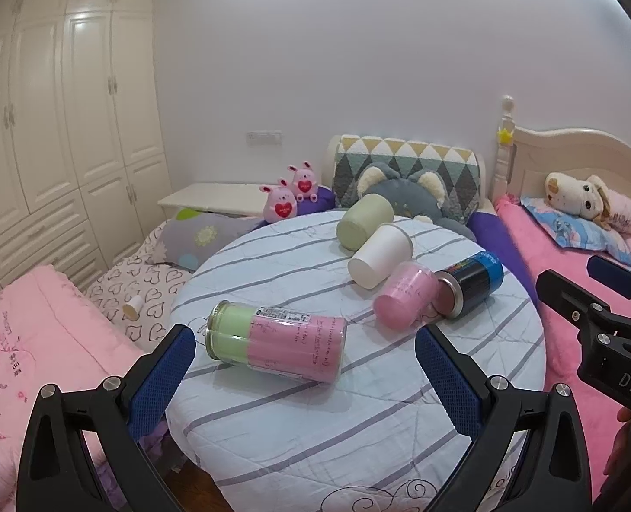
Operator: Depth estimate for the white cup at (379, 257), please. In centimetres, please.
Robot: Somewhere near 36.8 centimetres.
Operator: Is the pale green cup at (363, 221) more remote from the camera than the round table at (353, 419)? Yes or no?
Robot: yes
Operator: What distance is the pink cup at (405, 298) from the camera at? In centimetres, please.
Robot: Somewhere near 29.3 centimetres.
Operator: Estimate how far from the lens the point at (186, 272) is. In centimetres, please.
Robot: That's 115.0 centimetres.
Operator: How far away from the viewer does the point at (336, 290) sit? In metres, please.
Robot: I'd say 0.385 metres.
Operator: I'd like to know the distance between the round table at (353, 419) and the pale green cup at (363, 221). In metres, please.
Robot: About 0.323 metres apart.
